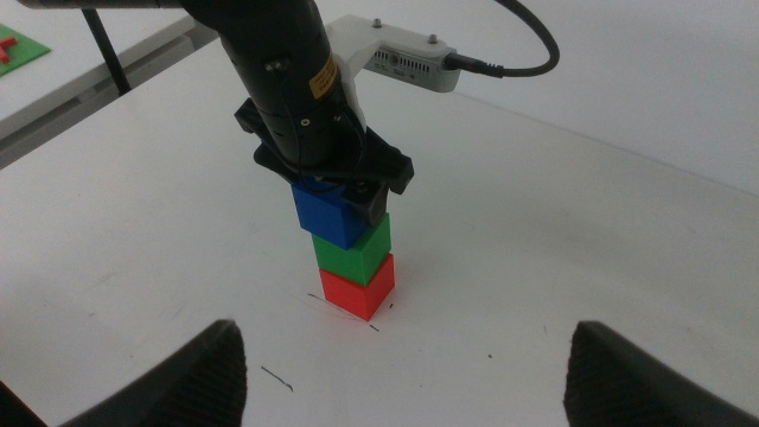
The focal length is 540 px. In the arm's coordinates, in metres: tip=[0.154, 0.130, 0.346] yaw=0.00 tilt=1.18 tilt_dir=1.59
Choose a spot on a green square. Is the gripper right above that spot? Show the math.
Green square: at (354, 262)
Spot straight below the gripper: below the picture
Gap right in the picture ~ -0.041 m
Gap up in the picture ~ 0.242 m
Picture right, in the arm's axes = (cos(yaw), sin(yaw)) = (cos(0.00), sin(0.00)) = (1.000, 0.000)
Picture up, in the arm's axes = (-sin(yaw), cos(yaw)) = (0.000, 1.000)
Move = gap right * picture right + gap up * picture up = -0.041 * (1.000, 0.000) + 0.242 * (0.000, 1.000) = (-0.041, 0.242) m
New position = tip + move = (0.154, 0.130) + (-0.041, 0.242) = (0.113, 0.372) m
Length of the move = sqrt((-0.041)**2 + 0.242**2) = 0.245 m
Lined up (within 0.02 m)? 0.245 >= 0.02, so no
